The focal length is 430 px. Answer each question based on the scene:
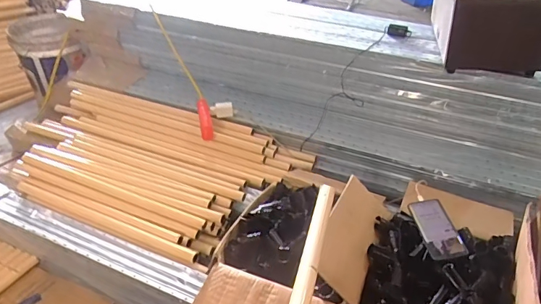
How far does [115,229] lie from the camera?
114.1 cm

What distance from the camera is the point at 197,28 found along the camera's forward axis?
1.483 metres

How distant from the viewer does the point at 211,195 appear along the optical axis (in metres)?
1.202

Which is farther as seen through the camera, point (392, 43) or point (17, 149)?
point (17, 149)

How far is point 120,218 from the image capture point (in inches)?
45.64

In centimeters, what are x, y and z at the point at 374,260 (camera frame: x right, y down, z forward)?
(21.5, 22.4, 88.1)

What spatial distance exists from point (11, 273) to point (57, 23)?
3.773ft

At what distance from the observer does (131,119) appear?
58.74 inches

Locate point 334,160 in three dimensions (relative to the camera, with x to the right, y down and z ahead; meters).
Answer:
(0.203, 0.026, 1.365)

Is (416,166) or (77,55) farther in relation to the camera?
(77,55)

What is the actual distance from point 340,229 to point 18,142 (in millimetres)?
1155

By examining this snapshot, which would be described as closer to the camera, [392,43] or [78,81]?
[392,43]

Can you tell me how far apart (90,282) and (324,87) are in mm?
864

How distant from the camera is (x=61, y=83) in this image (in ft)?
5.499

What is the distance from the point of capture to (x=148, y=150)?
138.4cm

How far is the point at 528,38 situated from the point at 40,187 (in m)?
1.384

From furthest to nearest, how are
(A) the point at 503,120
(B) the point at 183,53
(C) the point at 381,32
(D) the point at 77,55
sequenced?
1. (D) the point at 77,55
2. (B) the point at 183,53
3. (C) the point at 381,32
4. (A) the point at 503,120

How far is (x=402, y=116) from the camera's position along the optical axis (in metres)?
1.352

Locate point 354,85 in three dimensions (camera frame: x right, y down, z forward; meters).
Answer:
(0.268, -0.211, 1.358)

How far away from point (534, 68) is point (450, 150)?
32.8cm

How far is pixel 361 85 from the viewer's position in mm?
1351

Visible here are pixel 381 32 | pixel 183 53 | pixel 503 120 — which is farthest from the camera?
pixel 183 53

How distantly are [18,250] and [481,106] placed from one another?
1378mm
